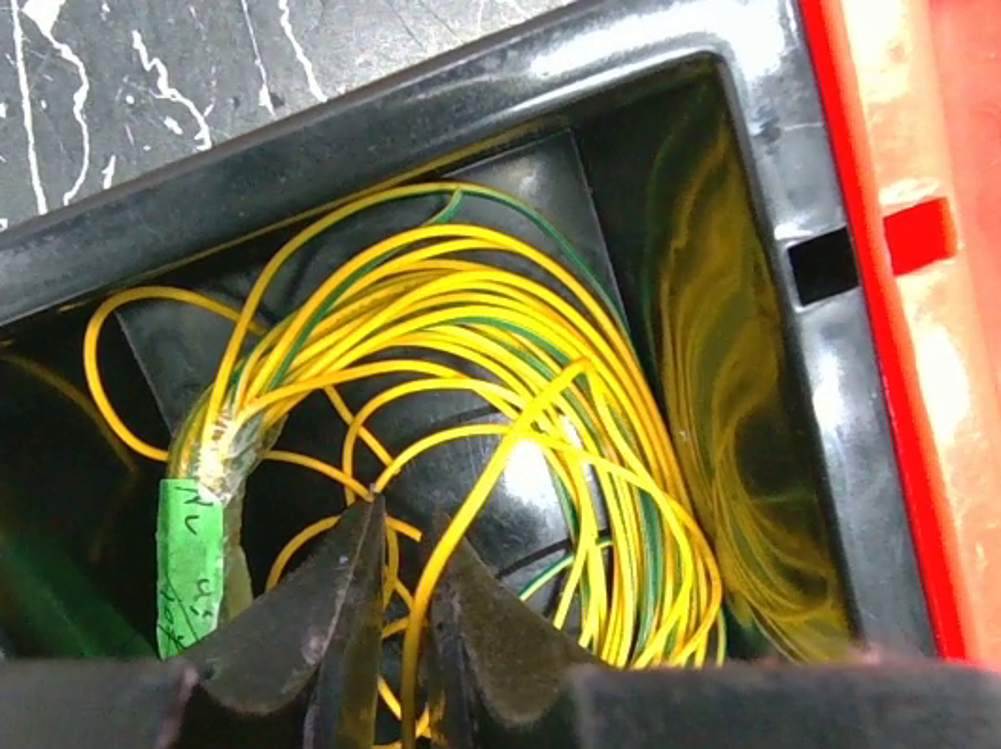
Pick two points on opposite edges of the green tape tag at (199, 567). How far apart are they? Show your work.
Physical size: about 1.0 cm
Opposite edges: (159, 567), (223, 567)
Size in the image = 223 - 159 = 64 px
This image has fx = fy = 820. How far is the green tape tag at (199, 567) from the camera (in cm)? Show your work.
Depth = focal length * physical size / size in the image = 820 * 1.0 / 64 = 12.8 cm
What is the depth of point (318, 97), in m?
0.158
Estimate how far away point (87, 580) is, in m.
0.125
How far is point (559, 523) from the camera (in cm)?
17.4
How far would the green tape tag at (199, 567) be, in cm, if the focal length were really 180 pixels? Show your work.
Depth = focal length * physical size / size in the image = 180 * 1.0 / 64 = 2.8 cm
